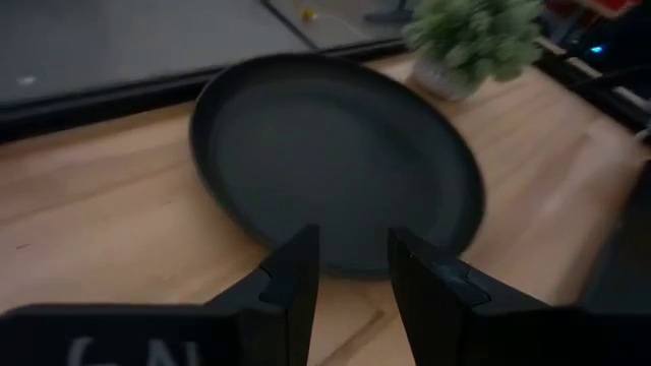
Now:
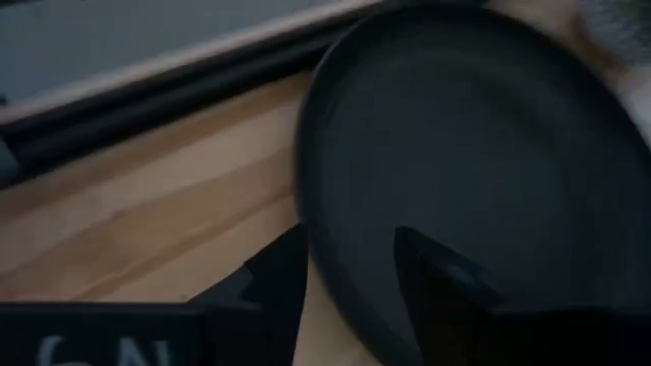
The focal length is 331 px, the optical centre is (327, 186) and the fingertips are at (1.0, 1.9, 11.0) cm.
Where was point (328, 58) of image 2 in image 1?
[210, 85]
